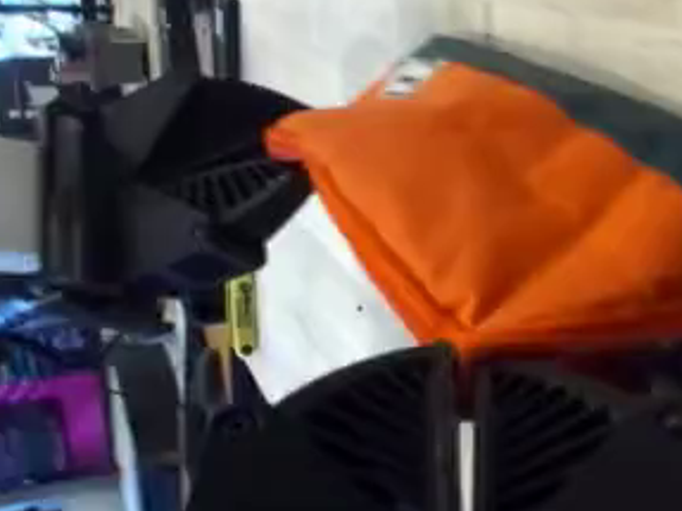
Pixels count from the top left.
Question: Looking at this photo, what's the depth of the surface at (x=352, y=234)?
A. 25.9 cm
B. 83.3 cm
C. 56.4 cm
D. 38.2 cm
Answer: A

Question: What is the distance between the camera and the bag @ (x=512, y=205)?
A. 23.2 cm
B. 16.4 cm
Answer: A

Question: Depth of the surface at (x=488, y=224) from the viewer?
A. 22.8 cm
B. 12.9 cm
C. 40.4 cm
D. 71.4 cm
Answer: A

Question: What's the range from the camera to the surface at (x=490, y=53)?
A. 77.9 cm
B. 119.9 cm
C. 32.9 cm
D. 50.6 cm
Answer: C

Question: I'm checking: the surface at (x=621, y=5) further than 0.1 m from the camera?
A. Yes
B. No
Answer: A

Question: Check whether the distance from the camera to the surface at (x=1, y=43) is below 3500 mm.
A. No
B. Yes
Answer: A

